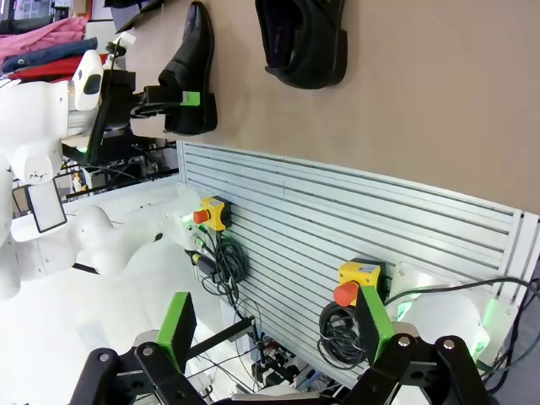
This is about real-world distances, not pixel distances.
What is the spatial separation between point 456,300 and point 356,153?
297mm

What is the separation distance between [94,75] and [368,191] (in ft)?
1.586

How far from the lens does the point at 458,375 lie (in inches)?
2.78

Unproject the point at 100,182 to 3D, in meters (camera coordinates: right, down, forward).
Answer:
(-1.978, -0.300, 3.219)

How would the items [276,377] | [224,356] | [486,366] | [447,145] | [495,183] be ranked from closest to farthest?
[495,183], [447,145], [486,366], [276,377], [224,356]

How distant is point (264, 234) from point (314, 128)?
0.424m

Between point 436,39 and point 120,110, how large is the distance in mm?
441

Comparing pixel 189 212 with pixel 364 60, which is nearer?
pixel 364 60

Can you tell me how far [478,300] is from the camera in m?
0.401

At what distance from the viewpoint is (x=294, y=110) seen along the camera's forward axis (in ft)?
1.422

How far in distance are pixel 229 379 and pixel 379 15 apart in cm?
119.1

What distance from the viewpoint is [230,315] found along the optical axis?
114.7cm

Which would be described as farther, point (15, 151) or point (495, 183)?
point (15, 151)

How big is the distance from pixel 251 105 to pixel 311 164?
186 millimetres

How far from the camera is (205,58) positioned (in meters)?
0.520

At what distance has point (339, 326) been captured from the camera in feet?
2.089

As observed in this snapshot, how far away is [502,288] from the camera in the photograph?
372mm

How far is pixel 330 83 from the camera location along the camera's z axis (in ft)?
1.151

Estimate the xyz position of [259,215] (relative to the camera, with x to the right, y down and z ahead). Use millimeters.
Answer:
(-26, 19, 789)

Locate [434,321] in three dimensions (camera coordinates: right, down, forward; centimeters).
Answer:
(27.8, 19.2, 44.1)

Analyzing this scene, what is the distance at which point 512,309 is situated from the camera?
357mm

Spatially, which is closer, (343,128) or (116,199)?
(343,128)

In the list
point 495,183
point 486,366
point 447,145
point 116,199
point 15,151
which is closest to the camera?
point 495,183
